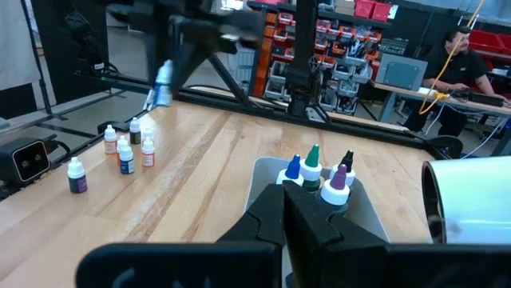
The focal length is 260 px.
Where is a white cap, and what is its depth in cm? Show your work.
Location: (75, 166)
Endpoints: (76, 157), (76, 178)
Size in pixels = 178 - 157 = 21 px
Physical size ≈ 2.6 cm
Distance from the camera = focal length × physical size / size in pixels = 260 × 2.6 / 21 = 32.2 cm
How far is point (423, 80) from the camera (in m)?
2.265
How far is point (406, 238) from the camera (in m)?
0.366
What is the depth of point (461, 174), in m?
0.272
